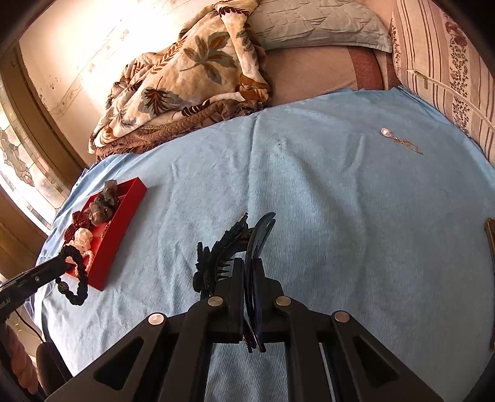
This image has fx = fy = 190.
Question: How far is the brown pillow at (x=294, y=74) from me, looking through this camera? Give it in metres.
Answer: 0.384

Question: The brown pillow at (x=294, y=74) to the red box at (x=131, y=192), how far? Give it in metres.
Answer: 0.480

